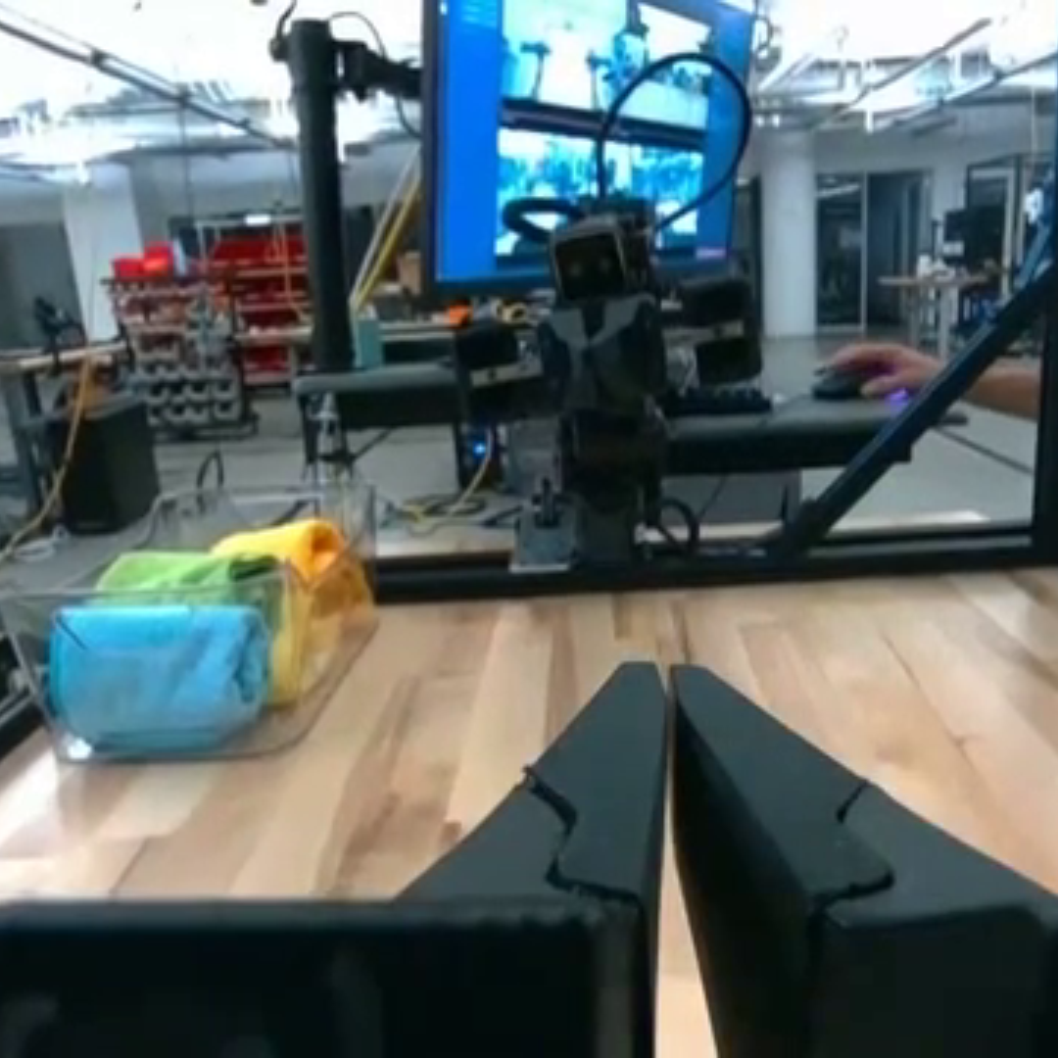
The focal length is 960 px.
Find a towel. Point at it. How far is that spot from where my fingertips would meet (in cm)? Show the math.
Where the fingertips would meet: at (664, 702), depth ~ 11.0 cm
Towel: at (151, 665), depth ~ 51.6 cm
Forward = object depth - fingertip depth = 51.6 - 11.0 = 40.6 cm
Right of the fingertips ~ -24.1 cm
Down from the fingertips ~ 5.1 cm
Total distance = sqrt(forward**2 + right**2 + down**2) = sqrt(40.6**2 + (-24.1)**2 + 5.1**2) = 47.5 cm
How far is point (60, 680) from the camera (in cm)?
51.8
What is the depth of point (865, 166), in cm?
432.9
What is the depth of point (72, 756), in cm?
52.3
